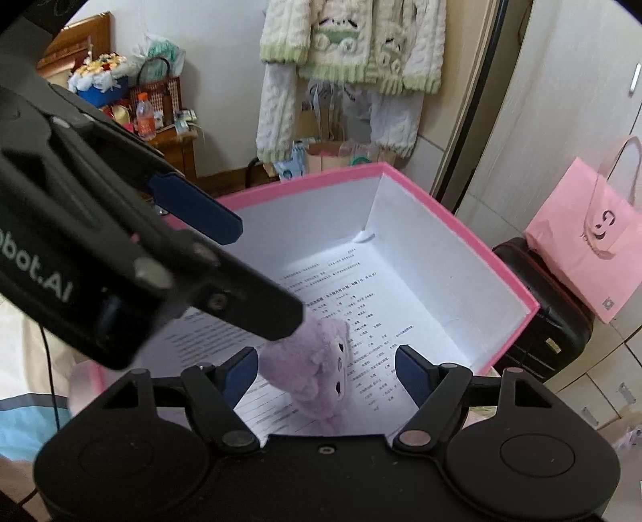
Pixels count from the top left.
viewer distance to the surface at [439, 407] (cm):
6.8
further back: the knitted sweater near [353, 44] or the pink box near [458, 228]:
knitted sweater
less depth (the surface at [420, 272] vs the surface at [325, 35]):
surface at [420, 272]
